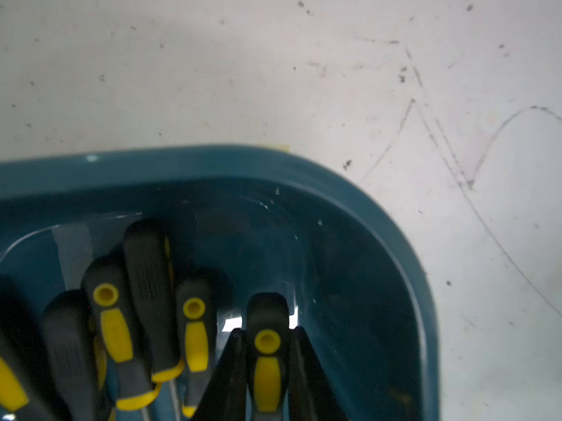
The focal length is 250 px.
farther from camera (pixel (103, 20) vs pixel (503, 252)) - Pixel (503, 252).
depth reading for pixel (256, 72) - 10.6 cm.
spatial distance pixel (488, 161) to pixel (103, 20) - 19.2 cm.
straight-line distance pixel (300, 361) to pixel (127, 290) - 6.8 cm.
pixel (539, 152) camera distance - 14.5 cm.
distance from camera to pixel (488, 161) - 13.9 cm.
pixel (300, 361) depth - 7.2 cm.
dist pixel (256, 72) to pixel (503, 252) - 16.5 cm.
